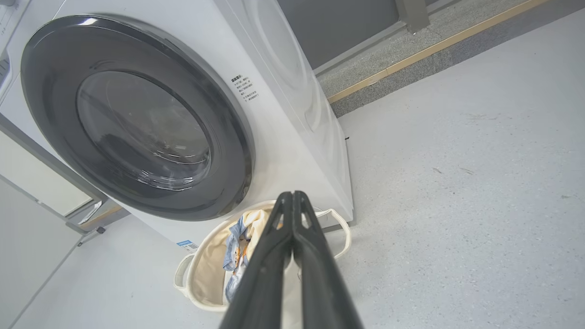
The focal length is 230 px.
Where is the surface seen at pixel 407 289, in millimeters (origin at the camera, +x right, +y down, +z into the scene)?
(239, 262, 485)

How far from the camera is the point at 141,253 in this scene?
128.7cm

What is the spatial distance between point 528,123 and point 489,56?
17.92 inches

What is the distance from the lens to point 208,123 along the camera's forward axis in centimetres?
45.1

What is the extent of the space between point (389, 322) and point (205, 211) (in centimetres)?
48.4

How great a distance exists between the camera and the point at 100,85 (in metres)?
0.463

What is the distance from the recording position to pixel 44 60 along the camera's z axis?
40.1cm

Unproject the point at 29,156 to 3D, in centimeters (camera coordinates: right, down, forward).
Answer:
(-221.8, -7.1, 189.4)

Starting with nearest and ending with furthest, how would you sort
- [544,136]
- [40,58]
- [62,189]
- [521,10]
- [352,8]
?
[40,58] → [544,136] → [521,10] → [352,8] → [62,189]

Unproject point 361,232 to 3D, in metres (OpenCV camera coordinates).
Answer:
(0.187, 0.186, 0.643)

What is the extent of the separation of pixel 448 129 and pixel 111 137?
0.967m

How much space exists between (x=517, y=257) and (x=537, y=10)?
0.995m

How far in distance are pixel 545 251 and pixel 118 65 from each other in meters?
0.840

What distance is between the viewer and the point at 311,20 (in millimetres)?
1211

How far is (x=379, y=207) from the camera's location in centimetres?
67.6

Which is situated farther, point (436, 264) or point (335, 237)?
point (335, 237)

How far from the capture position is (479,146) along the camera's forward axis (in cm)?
64.4

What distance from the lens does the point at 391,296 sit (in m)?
0.492

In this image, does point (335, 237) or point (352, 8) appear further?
point (352, 8)

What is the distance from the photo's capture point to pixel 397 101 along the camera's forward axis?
101.0 centimetres

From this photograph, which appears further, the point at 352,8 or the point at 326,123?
the point at 352,8

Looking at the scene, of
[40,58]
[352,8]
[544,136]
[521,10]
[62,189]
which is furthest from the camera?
[62,189]

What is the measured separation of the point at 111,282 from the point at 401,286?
1.474m
